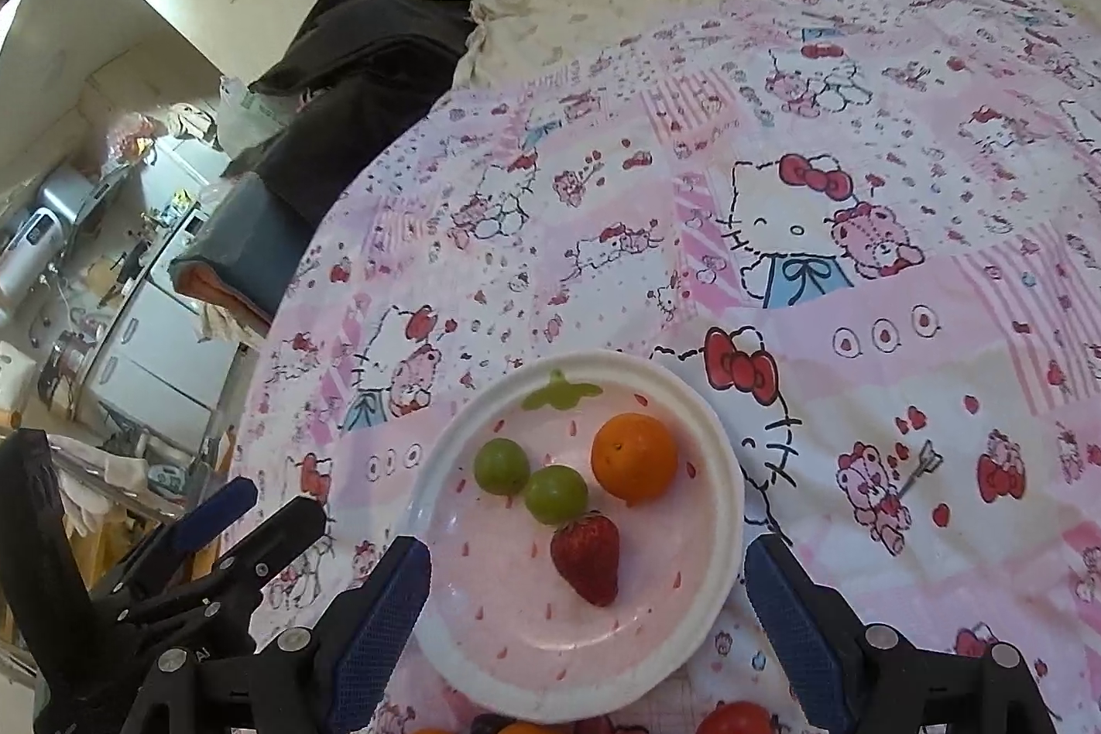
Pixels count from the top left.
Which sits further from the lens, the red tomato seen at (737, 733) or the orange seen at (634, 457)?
The orange, by depth.
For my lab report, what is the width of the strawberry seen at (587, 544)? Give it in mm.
The strawberry seen at (587, 544): about 31 millimetres.
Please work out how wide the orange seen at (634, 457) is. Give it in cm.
Roughly 4.2 centimetres.
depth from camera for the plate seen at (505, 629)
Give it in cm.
Its depth is about 23.9 centimetres.
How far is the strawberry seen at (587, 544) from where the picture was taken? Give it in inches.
That's 8.4 inches.
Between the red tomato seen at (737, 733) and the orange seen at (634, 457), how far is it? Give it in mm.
I get 131 millimetres.
